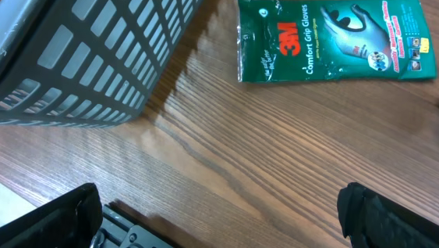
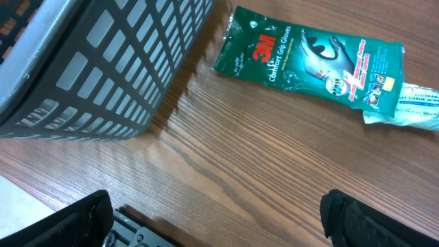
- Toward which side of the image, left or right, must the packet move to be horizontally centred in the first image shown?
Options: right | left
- left
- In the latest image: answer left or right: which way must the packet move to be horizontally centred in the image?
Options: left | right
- left
